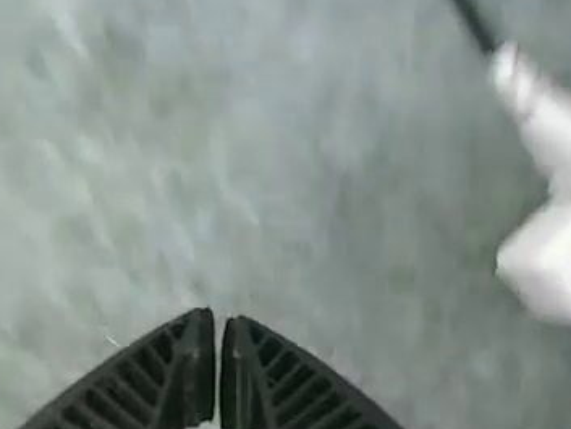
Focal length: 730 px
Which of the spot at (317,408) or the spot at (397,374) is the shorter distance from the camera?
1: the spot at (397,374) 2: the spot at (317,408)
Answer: 2
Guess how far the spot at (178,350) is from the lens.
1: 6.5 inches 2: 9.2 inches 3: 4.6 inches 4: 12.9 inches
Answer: 3
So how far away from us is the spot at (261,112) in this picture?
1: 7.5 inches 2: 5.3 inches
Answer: 1
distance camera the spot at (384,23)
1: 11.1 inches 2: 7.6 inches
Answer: 2
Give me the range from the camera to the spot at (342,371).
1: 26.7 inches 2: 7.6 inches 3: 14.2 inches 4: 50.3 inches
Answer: 2
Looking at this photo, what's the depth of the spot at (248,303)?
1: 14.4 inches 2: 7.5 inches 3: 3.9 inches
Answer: 2
